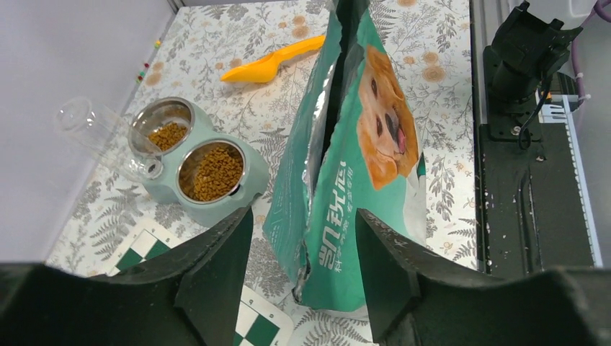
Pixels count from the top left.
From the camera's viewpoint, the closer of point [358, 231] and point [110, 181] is point [358, 231].
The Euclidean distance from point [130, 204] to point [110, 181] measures 8 centimeters.
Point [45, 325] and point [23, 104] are 67 centimeters apart.
